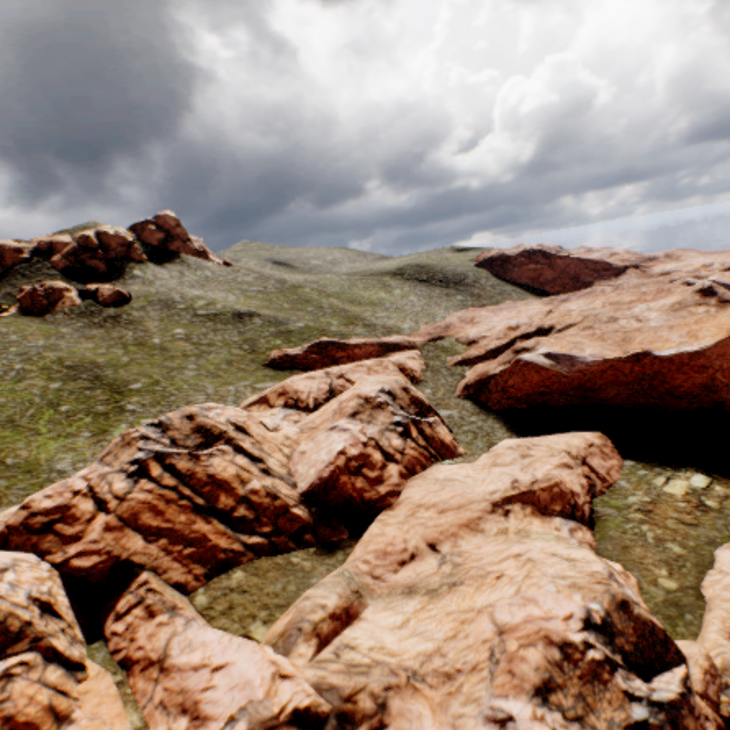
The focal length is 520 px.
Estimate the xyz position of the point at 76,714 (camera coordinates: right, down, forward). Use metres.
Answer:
(-12.54, 15.32, 22.49)

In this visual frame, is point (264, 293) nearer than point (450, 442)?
No

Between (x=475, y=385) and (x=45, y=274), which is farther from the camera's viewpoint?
(x=45, y=274)

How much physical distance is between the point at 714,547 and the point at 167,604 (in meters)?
34.0

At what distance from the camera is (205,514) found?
32.0 meters

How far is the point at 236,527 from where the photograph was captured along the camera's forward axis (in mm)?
32219

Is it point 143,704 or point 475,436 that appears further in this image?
point 475,436

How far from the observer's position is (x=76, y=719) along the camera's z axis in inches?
883

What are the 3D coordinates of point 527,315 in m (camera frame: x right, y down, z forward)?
(21.87, -6.34, 69.19)

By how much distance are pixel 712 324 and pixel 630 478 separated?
63.6ft

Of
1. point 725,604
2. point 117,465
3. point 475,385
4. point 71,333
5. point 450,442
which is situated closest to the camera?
point 725,604

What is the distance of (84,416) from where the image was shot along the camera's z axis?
47660 millimetres

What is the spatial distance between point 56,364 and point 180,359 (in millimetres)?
11632

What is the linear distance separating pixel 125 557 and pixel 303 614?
428 inches

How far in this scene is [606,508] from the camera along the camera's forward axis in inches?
1414

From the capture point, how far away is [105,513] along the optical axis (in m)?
30.5

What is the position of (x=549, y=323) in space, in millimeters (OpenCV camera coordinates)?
(21543, -4601, 60058)

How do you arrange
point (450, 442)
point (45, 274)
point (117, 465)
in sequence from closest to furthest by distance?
point (117, 465) → point (450, 442) → point (45, 274)

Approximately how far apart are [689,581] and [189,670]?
28636 millimetres

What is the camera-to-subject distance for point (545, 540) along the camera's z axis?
2710cm

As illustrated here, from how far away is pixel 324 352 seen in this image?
60560mm

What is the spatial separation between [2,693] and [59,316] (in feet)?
181

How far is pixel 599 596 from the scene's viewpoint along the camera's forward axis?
20848mm
